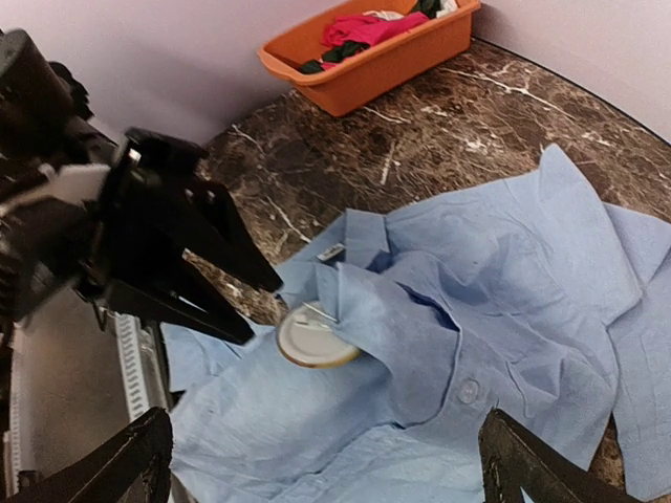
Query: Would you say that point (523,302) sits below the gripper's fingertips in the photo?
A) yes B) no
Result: B)
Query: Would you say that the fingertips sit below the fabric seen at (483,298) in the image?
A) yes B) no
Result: A)
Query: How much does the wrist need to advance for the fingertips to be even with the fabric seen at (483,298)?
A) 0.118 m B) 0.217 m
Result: B)
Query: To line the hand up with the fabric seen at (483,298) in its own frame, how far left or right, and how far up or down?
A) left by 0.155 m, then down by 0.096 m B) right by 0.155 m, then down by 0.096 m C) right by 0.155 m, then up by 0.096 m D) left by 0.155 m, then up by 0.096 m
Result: B)
